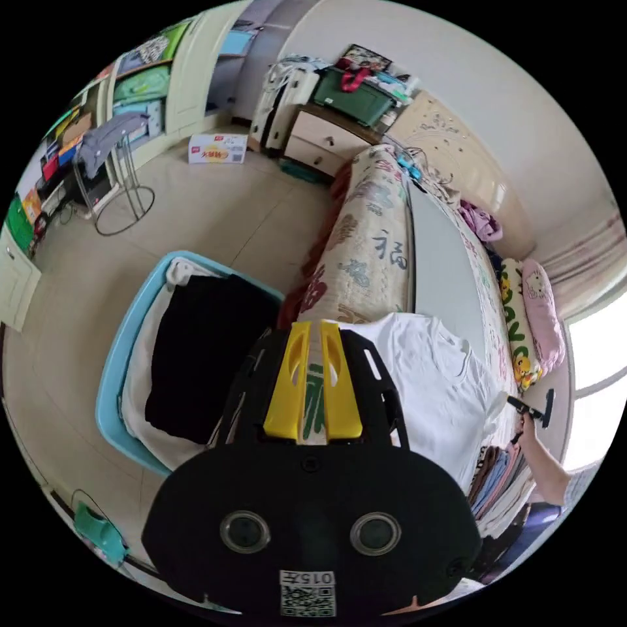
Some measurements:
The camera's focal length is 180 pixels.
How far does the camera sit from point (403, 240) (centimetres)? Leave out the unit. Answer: 44.2
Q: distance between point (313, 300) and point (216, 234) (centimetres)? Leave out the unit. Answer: 67.1
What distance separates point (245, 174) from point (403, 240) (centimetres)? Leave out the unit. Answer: 103.9
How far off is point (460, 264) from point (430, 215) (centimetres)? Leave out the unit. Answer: 23.7
